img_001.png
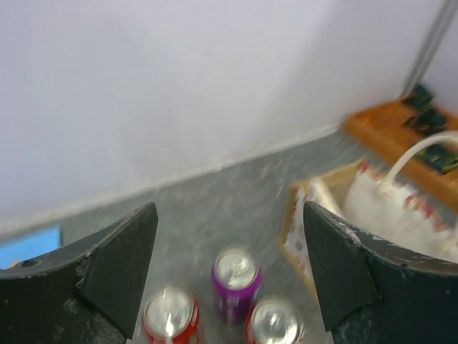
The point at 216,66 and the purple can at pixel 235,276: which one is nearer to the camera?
the purple can at pixel 235,276
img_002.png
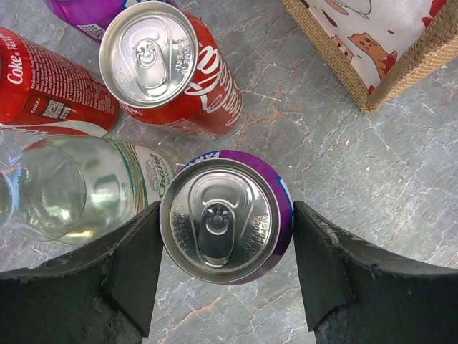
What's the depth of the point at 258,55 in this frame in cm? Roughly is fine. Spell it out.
twenty-four centimetres
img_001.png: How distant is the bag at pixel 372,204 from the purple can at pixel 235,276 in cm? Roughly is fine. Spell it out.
twenty-five centimetres
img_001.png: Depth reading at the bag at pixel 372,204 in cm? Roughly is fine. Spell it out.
forty-three centimetres
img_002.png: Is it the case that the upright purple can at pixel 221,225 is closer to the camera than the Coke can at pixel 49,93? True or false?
true
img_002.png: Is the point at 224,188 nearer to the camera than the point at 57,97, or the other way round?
the point at 224,188
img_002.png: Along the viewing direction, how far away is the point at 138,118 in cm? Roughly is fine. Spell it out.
fifteen centimetres
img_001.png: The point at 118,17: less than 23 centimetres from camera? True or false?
false
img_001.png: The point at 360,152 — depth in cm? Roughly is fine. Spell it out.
sixty-eight centimetres
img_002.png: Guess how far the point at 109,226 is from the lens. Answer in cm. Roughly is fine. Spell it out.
sixteen centimetres
